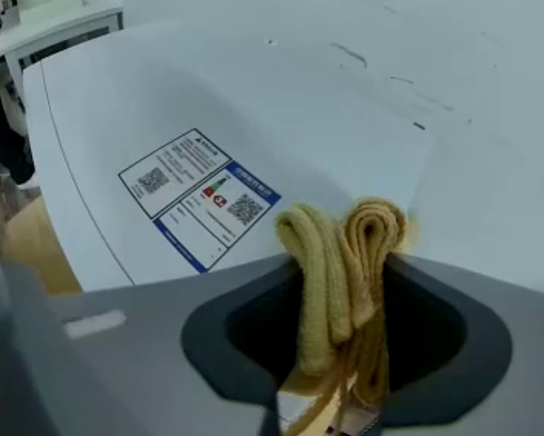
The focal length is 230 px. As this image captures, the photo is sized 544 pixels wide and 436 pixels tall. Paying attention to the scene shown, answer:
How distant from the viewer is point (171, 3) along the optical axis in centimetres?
54.3

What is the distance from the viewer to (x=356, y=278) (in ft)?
0.332

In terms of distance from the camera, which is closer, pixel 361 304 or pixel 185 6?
pixel 361 304

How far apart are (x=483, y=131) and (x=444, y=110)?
0.244ft

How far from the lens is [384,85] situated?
1.000 feet

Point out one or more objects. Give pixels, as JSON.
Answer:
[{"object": "microwave", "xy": [216, 102]}]

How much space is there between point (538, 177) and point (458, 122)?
7.25 inches

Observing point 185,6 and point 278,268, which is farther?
point 185,6

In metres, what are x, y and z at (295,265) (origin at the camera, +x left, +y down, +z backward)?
(-0.009, 0.020, -0.103)

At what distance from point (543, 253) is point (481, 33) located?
1.617 feet

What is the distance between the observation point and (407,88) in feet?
0.923

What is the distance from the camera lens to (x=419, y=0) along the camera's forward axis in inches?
6.98

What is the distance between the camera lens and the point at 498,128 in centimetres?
22.1

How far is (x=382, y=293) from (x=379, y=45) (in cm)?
35.8

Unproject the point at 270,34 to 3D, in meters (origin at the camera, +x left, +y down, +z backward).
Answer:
(0.028, -0.362, -0.387)

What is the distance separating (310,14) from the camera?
30.3cm

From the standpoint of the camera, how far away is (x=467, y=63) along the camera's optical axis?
0.193 metres

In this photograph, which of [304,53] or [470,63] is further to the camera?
[304,53]
